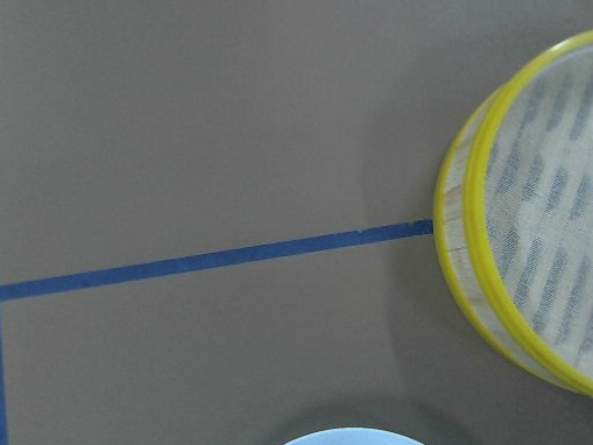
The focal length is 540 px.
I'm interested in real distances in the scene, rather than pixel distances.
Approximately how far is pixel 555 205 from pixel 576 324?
0.07 meters

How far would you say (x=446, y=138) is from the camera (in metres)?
0.37

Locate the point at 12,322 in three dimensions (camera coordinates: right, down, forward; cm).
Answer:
(-17.8, 6.2, 34.0)

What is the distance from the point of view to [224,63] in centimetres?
36.5

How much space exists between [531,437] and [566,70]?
23.4 cm

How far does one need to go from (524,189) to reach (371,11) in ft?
0.53

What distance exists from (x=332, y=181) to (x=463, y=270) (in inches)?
3.97

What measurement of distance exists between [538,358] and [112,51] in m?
0.32

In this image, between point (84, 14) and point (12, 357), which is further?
point (84, 14)

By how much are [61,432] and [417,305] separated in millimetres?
236

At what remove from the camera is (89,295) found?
0.34 metres

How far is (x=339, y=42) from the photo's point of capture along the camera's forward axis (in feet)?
1.22

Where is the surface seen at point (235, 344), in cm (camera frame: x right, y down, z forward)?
(-3.8, 7.7, 34.5)

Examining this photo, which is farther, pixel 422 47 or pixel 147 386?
pixel 422 47

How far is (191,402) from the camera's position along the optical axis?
0.34m

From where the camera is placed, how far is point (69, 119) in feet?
1.17

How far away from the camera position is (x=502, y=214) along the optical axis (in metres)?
0.34

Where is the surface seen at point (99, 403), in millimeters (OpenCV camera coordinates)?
(-122, 112, 337)

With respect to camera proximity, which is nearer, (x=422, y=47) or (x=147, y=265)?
(x=147, y=265)

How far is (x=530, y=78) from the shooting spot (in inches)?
12.29

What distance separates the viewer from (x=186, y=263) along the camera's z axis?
349 millimetres
